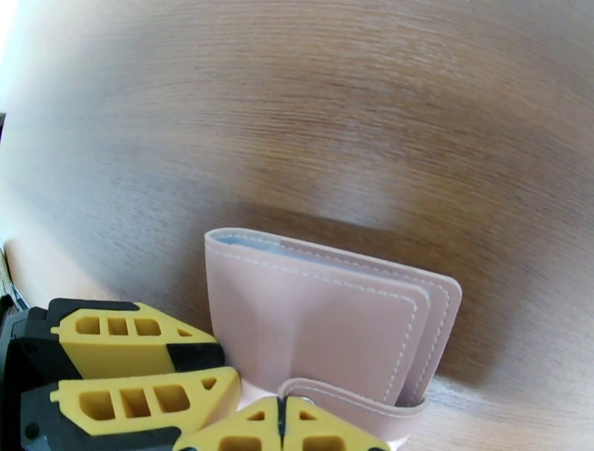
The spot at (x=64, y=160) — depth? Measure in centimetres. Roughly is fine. 15 centimetres
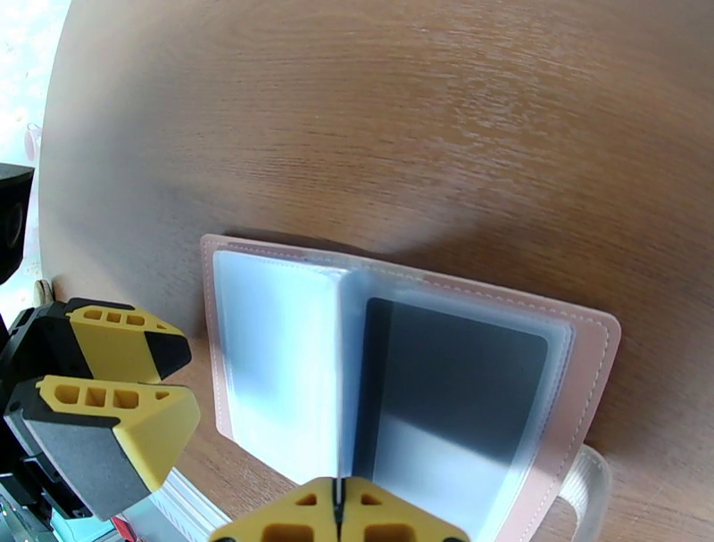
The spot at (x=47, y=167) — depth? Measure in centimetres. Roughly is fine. 33 centimetres
